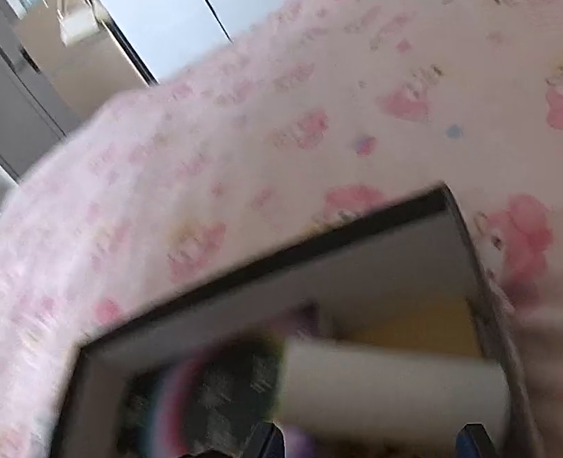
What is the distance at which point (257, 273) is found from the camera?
0.25 m

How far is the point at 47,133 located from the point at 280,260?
9.408ft

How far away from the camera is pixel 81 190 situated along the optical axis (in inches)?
32.79

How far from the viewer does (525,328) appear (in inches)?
7.50

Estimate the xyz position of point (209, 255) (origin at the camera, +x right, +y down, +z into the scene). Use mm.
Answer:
(-77, 26, 456)

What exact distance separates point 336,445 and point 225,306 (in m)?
0.11

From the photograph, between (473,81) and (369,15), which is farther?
(369,15)

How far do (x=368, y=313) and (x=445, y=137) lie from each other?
178mm

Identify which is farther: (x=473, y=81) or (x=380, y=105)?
(x=380, y=105)

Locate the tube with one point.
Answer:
(394, 396)

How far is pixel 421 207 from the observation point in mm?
211

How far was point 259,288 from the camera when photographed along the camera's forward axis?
25.4cm

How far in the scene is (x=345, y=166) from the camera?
1.402 ft

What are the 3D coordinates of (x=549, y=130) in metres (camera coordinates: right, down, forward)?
(0.184, -0.080, 0.261)

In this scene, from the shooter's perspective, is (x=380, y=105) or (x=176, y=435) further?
(x=380, y=105)

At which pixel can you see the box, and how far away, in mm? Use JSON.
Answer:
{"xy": [268, 270], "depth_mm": 247}

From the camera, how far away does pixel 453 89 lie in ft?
1.22

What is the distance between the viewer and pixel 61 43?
1.75 m

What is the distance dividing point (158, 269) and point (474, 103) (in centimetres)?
37.7
